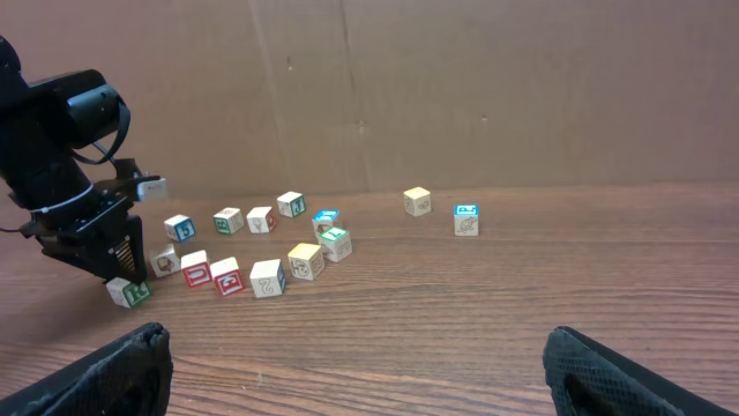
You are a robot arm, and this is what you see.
Prompt: From the camera's viewpoint, should the lettered cube at (196, 265) be moved right or left to close the sideways gap to the numbered cube at (465, 212)?
Response: Right

Prompt: From the camera's view, to catch the lettered cube at (196, 265) before it topples sideways into the numbered cube at (465, 212), put the support on its right or left side?
Response: Right

